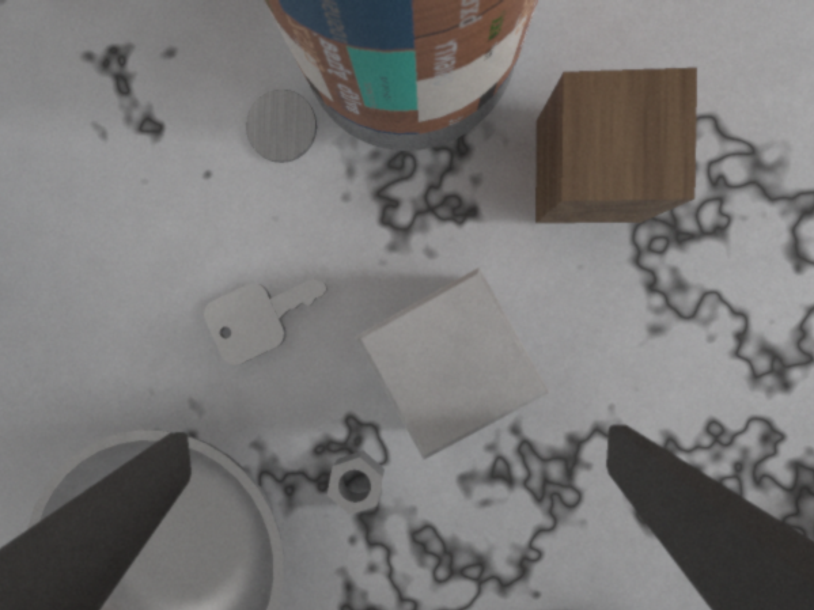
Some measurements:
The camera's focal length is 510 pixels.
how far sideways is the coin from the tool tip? Left: 4 cm
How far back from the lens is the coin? 16 cm
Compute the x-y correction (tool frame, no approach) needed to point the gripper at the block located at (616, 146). Right: 5 cm; up: 7 cm
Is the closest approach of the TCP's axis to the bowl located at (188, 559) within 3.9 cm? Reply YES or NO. NO
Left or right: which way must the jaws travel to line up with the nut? Left
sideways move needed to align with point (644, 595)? Right: 8 cm
